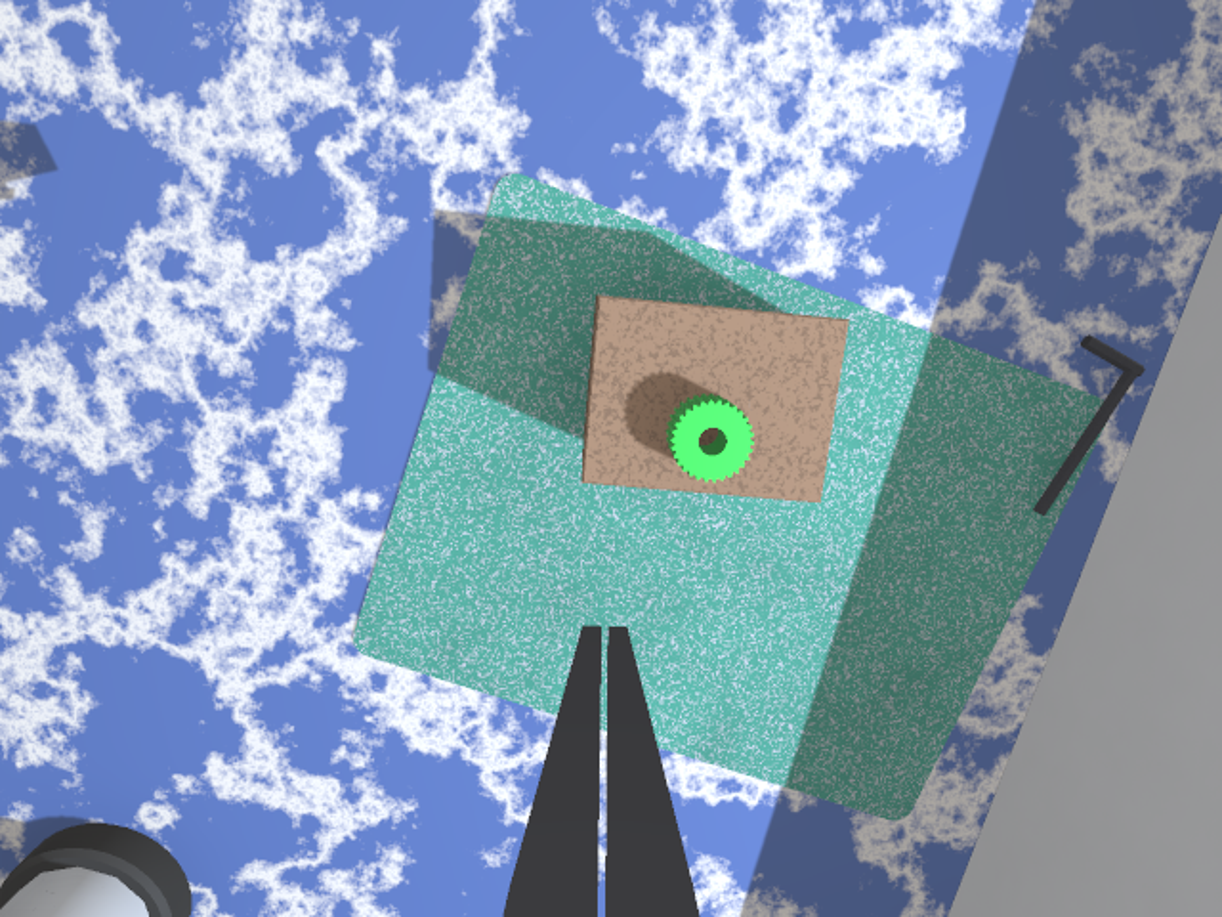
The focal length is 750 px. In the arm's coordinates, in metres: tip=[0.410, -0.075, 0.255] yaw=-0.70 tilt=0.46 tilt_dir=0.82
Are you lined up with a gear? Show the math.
Gear: pixel (716, 451)
Spot straight below the gripper: (595, 442)
Gap right in the picture ≈ 0.043 m
Gap up in the picture ≈ -0.001 m
Picture right, in the arm's axes = (cos(yaw), sin(yaw)) = (cos(-0.70), sin(-0.70)) = (0.765, -0.644)
Picture up, in the arm's axes = (-sin(yaw), cos(yaw)) = (0.644, 0.765)
Move = gap right × picture right + gap up × picture up = 0.043 × (0.765, -0.644) + (-0.001) × (0.644, 0.765) = (0.032, -0.028) m
New position = tip + move = (0.410, -0.075) + (0.032, -0.028) = (0.442, -0.103) m
Distance to move = √(0.032² + (-0.028)²) = 0.043 m
Lined up (within 0.02 m)? 0.043 ≥ 0.02, so no
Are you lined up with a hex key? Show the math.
Hex key: pixel (1098, 419)
Spot straight below the gripper: (595, 442)
Gap right in the picture ≈ 0.241 m
Gap up in the picture ≈ -0.004 m
Picture right, in the arm's axes = (cos(yaw), sin(yaw)) = (cos(-0.70), sin(-0.70)) = (0.765, -0.644)
Picture up, in the arm's axes = (-sin(yaw), cos(yaw)) = (0.644, 0.765)
Move = gap right × picture right + gap up × picture up = 0.241 × (0.765, -0.644) + (-0.004) × (0.644, 0.765) = (0.182, -0.158) m
New position = tip + move = (0.410, -0.075) + (0.182, -0.158) = (0.592, -0.233) m
Distance to move = √(0.182² + (-0.158)²) = 0.241 m
Lined up (within 0.02 m)? 0.241 ≥ 0.02, so no
